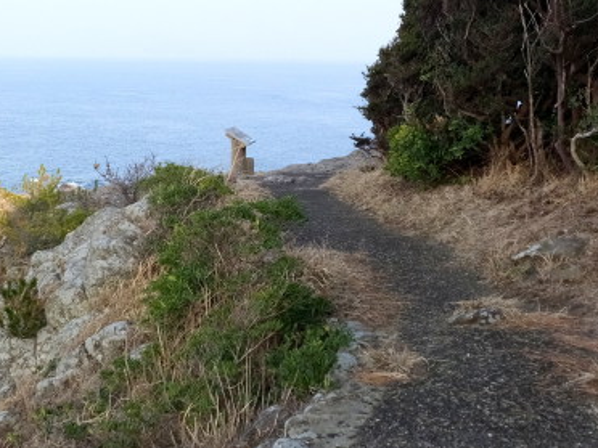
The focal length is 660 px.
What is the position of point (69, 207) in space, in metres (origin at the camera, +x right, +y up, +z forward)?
(-4.03, 0.28, 11.18)

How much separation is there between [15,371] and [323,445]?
14.8 ft

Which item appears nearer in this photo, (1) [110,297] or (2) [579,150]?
(1) [110,297]

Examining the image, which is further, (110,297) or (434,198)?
(434,198)

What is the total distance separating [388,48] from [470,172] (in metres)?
3.89

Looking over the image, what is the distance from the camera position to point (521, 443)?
140 inches

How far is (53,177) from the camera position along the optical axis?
1168 centimetres

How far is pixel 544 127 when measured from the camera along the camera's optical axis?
358 inches

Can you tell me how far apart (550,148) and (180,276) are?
580cm

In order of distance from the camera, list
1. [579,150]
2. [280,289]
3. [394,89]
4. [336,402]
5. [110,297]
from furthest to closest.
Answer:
[394,89] → [579,150] → [110,297] → [280,289] → [336,402]

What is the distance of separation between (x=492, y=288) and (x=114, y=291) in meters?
3.76

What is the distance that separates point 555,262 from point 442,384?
2.44m

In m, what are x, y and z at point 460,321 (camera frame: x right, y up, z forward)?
(1.24, -0.76, 5.37)

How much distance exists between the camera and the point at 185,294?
541 cm

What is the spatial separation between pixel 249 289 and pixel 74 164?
25.0m

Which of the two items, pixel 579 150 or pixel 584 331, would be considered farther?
pixel 579 150

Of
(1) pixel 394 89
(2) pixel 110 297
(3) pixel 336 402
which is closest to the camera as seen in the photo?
(3) pixel 336 402

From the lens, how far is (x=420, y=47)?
38.1 feet

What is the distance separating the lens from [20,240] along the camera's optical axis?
998 cm

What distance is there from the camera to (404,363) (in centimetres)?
448

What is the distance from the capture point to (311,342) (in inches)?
179

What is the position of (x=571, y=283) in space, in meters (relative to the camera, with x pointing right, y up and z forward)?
(2.26, -0.49, 5.87)

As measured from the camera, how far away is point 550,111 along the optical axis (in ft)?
30.7
